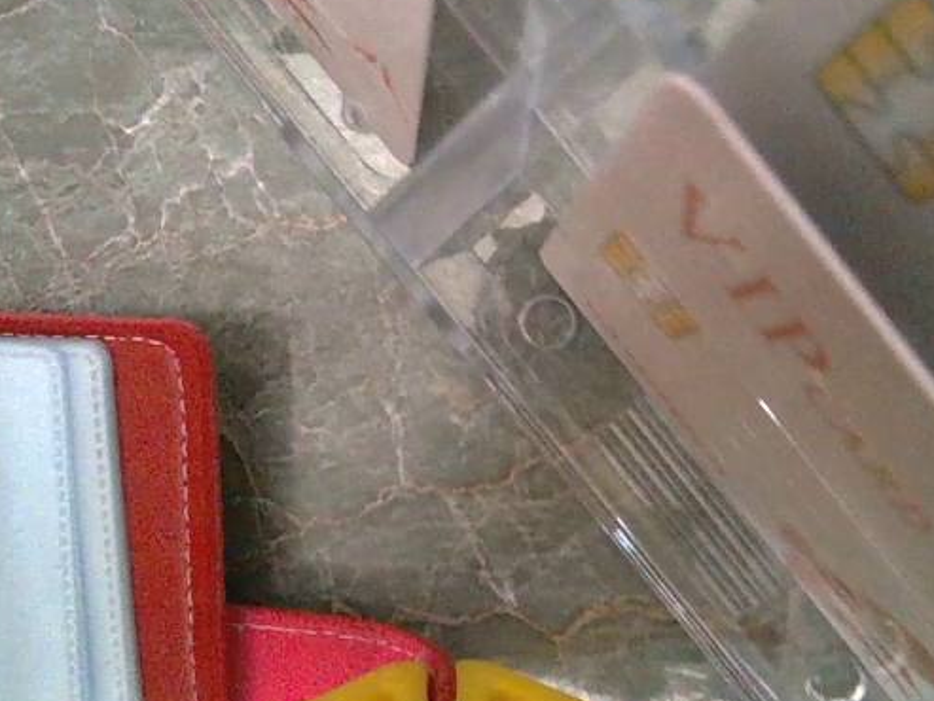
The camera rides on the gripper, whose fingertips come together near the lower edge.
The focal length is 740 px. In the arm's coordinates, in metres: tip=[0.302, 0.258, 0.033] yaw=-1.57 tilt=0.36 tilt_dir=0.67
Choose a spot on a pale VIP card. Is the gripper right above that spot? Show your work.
Pale VIP card: at (364, 23)
Spot straight below the gripper: (473, 640)
Gap right in the image ≈ -0.006 m
Gap up in the image ≈ 0.077 m
Image right, in the arm's axes = (cos(yaw), sin(yaw)) = (cos(-1.57), sin(-1.57)) = (0.001, -1.000)
Image up, in the arm's axes = (-sin(yaw), cos(yaw)) = (1.000, 0.001)
Move = gap right · image right + gap up · image up = -0.006 · (0.001, -1.000) + 0.077 · (1.000, 0.001) = (0.077, 0.006) m
Goal = tip + move = (0.302, 0.258) + (0.077, 0.006) = (0.379, 0.264) m
Distance to move = √(0.077² + 0.006²) = 0.077 m
Lined up (within 0.02 m)? 0.077 ≥ 0.02, so no
